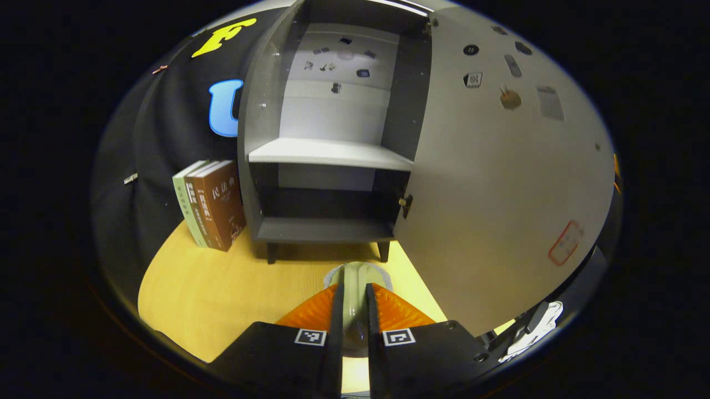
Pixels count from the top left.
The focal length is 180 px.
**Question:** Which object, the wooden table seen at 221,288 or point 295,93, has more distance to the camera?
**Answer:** Point 295,93 is the more distant one.

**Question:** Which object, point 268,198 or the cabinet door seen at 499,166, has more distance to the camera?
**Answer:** Point 268,198 is the more distant one.

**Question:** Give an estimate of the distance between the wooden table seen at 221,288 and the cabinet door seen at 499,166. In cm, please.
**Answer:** ~61.1 cm

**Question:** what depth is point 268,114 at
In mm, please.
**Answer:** 355 mm.

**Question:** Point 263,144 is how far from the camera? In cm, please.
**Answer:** Approximately 36.6 cm.

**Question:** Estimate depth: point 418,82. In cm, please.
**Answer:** It's roughly 33.1 cm from the lens.

